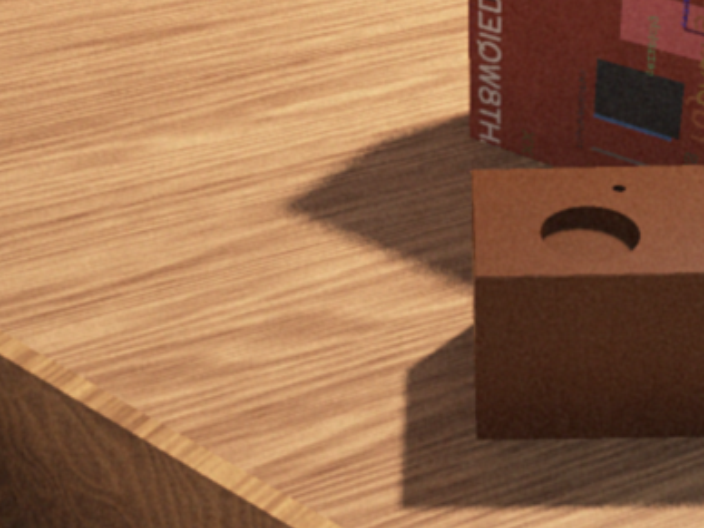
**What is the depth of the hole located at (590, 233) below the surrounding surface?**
6 millimeters

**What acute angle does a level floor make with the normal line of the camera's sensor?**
35°

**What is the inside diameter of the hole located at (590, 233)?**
28 millimeters

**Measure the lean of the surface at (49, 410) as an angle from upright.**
0°

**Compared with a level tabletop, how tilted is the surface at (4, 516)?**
90°

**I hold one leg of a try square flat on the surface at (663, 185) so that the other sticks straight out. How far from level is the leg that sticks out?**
90°

